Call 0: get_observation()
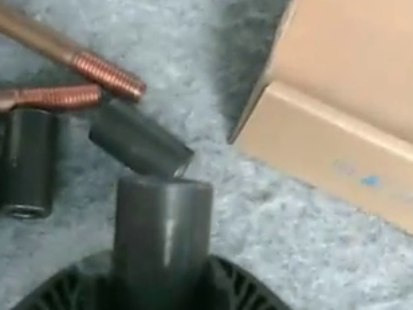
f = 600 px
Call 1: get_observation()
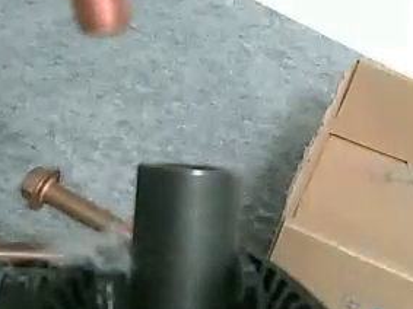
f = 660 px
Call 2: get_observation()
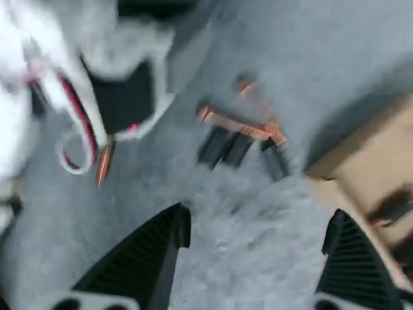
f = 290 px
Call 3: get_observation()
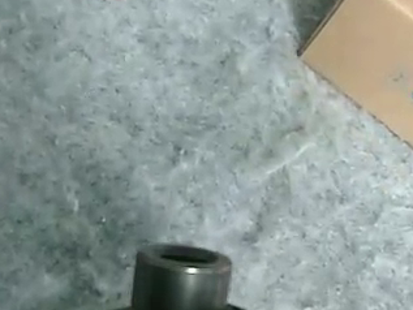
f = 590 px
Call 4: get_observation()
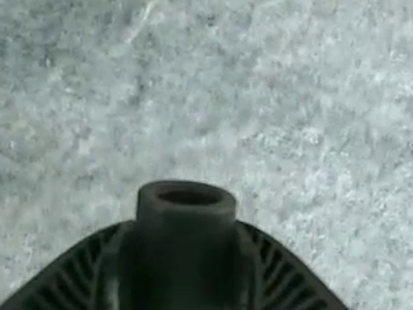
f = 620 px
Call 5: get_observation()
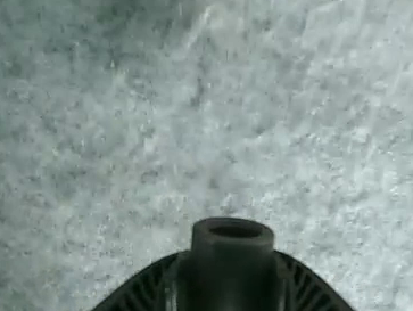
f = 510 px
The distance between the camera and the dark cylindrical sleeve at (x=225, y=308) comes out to 0.112m.
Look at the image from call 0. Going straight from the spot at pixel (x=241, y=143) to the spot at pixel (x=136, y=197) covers 0.115m.
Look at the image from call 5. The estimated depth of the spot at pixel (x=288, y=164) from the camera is 0.235m.
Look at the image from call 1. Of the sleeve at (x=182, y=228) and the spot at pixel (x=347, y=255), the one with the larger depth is the spot at pixel (x=347, y=255).
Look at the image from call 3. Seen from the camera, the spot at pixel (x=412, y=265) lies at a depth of 0.227m.
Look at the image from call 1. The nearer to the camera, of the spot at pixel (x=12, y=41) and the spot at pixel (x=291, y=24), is the spot at pixel (x=12, y=41).
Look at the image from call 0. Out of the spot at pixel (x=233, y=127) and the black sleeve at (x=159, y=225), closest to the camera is the black sleeve at (x=159, y=225).
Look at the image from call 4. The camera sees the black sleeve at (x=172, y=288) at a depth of 0.112m.
